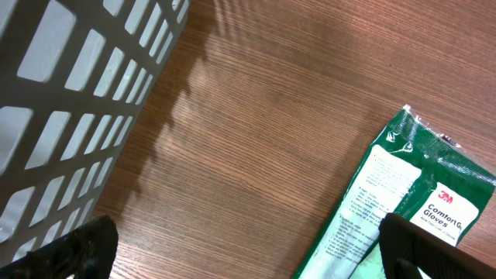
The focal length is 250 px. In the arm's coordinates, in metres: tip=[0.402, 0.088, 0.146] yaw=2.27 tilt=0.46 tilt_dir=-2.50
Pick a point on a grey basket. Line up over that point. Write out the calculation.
Grey basket: at (87, 47)
Going straight down, the gripper lands at: (243, 174)
Error right in the picture ≈ -0.065 m
Error up in the picture ≈ 0.072 m
Picture right, in the arm's axes = (cos(yaw), sin(yaw)) = (cos(2.27), sin(2.27)) = (-0.644, 0.765)
Picture up, in the arm's axes = (-sin(yaw), cos(yaw)) = (-0.765, -0.644)
Move = error right × picture right + error up × picture up = -0.065 × (-0.644, 0.765) + 0.072 × (-0.765, -0.644) = (-0.013, -0.096) m
New position = tip + move = (0.402, 0.088) + (-0.013, -0.096) = (0.389, -0.008) m
Distance to move = √((-0.013)² + (-0.096)²) = 0.097 m
Lined up before the move (within 0.02 m)? 0.097 ≥ 0.02, so no
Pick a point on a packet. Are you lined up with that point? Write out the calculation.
Packet: at (419, 180)
Going straight down, the gripper lands at: (243, 174)
Error right in the picture ≈ 0.172 m
Error up in the picture ≈ -0.004 m
Picture right, in the arm's axes = (cos(yaw), sin(yaw)) = (cos(2.27), sin(2.27)) = (-0.644, 0.765)
Picture up, in the arm's axes = (-sin(yaw), cos(yaw)) = (-0.765, -0.644)
Move = error right × picture right + error up × picture up = 0.172 × (-0.644, 0.765) + (-0.004) × (-0.765, -0.644) = (-0.108, 0.134) m
New position = tip + move = (0.402, 0.088) + (-0.108, 0.134) = (0.294, 0.222) m
Distance to move = √((-0.108)² + 0.134²) = 0.172 m
Lined up (within 0.02 m)? 0.172 ≥ 0.02, so no
